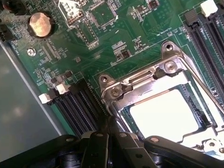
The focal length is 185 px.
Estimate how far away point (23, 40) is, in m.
0.165
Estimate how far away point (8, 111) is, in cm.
14.0
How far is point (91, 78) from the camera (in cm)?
15.8
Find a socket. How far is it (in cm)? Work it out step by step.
Position in the image: (166, 110)
Edges: (137, 128), (205, 86)
Span in pixels = √((205 − 137)² + (128 − 86)²) = 80 px
Actual span ≈ 6.0 cm
Distance from the camera = focal length × actual span ÷ span in pixels = 185 × 6.0 ÷ 80 = 13.9 cm
